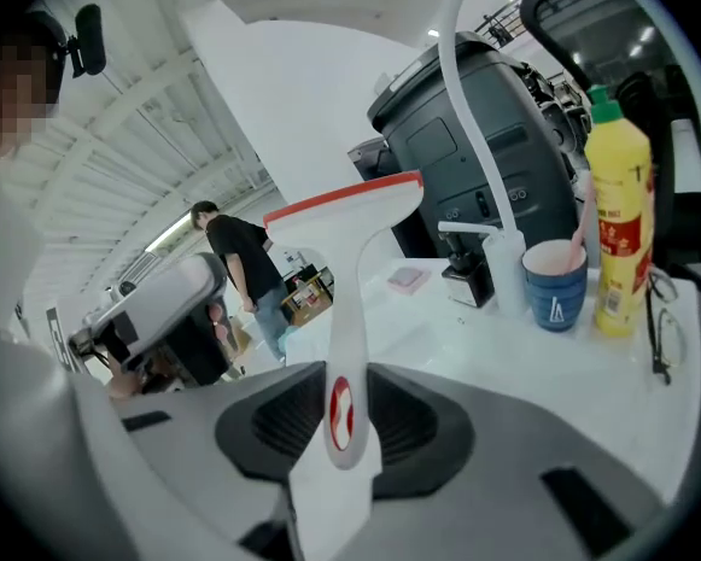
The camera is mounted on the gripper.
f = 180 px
Operator: How far apart are the squeegee at x=340, y=210 and the point at x=428, y=314 in real space, point to point (centimetres)? Just the number.
Robot: 33.9
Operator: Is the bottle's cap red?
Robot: No, it's green.
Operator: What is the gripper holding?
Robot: The gripper is holding a white squeegee with a red edge.
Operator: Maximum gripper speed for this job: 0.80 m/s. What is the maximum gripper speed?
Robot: The maximum gripper speed is 0.80 m/s.
Operator: camera to the squeegee at x=340, y=210 longer than camera to the point at x=253, y=303? Answer yes or no.
Robot: No.
Operator: What is the distance between the camera and the point at x=428, y=314 (centimetres)? Just the number.
Robot: 37.9
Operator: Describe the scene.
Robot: A gripper holds up a white and red tool beside a white surface with a blue cup, a yellow bottle with a green cap and a pair of glasses. A person in a black T-shirt and jeans stands in the background on the left, and part of another person is at the left edge. The room has a white ceiling with beams, and there is a large dark grey object behind the items.
